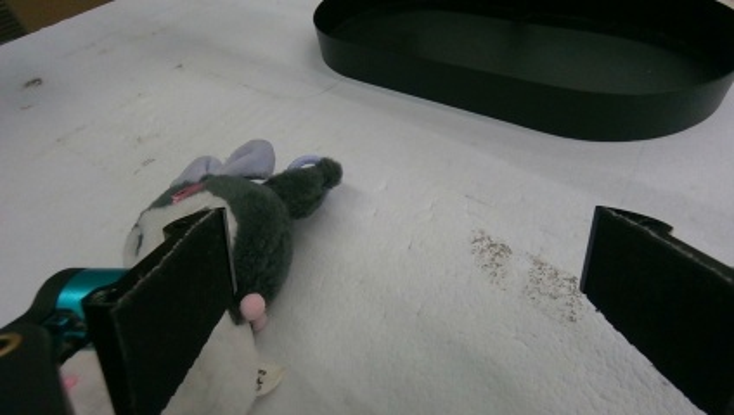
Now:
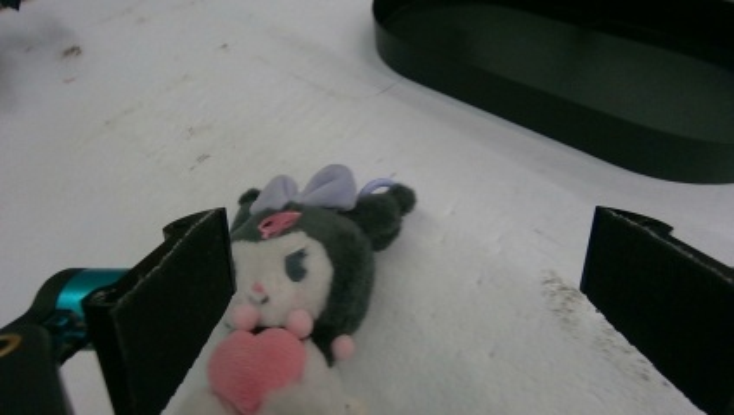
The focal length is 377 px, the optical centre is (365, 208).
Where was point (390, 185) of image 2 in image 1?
[317, 161]
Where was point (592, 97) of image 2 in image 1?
[524, 78]
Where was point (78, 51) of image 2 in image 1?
[39, 81]
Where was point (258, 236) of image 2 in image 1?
[169, 202]
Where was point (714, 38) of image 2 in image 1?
[632, 20]
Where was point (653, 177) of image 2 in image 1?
[581, 139]
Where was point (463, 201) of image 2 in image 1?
[396, 177]
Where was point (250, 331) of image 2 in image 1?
hidden
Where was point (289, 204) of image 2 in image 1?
[207, 176]
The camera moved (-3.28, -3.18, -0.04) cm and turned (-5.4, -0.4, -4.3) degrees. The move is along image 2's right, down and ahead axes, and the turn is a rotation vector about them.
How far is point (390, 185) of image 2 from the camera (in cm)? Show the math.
Match in image 1: (317, 161)
Lens distortion: small
Without the rotation = (317, 161) rotated by (5.4, 0.4, 4.3) degrees = (324, 121)
Shift in x = 324 - 390 = -66 px
Pixels from centre = 324 - 365 = -41 px
Depth = (focal length * move right - pixels from centre * move ahead) / shift = (377 * (-3.28) - (-41) * (-0.04)) / (-66) = (-1236.56 - 1.64) / (-66) = -1238.2 / (-66) = 18.8 cm
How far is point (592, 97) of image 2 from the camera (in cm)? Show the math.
Match in image 1: (524, 78)
Lens distortion: small
Without the rotation = (524, 78) rotated by (5.4, 0.4, 4.3) degrees = (544, 49)
Shift in x = 544 - 592 = -48 px
Pixels from centre = 544 - 365 = 179 px
Depth = (focal length * move right - pixels from centre * move ahead) / shift = (377 * (-3.28) - 179 * (-0.04)) / (-48) = (-1236.56 - (-7.16)) / (-48) = -1229.4 / (-48) = 25.6 cm
